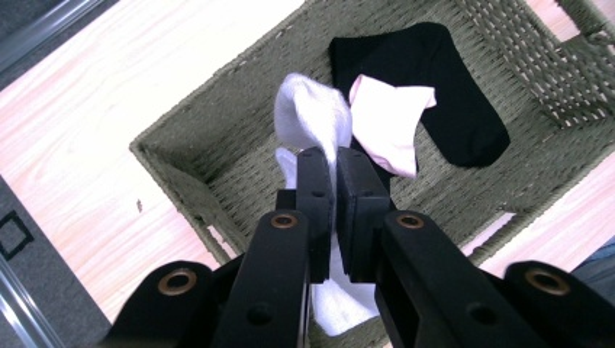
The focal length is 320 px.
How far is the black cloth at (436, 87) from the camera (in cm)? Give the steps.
Real size ≈ 20.7 cm
Endpoints: (357, 38), (507, 132)
Apparent size = sqrt((507 - 357)^2 + (132 - 38)^2) = 177 px
Distance = focal length * real size / apparent size = 320 * 20.7 / 177 = 37.4 cm
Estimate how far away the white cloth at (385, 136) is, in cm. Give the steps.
Real size ≈ 9.1 cm
Endpoints: (380, 166), (394, 88)
Apparent size = sqrt((394 - 380)^2 + (166 - 88)^2) = 79 px
Distance = focal length * real size / apparent size = 320 * 9.1 / 79 = 36.9 cm
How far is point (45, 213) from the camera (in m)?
0.378
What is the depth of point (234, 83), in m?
0.289
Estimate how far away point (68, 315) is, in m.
0.994
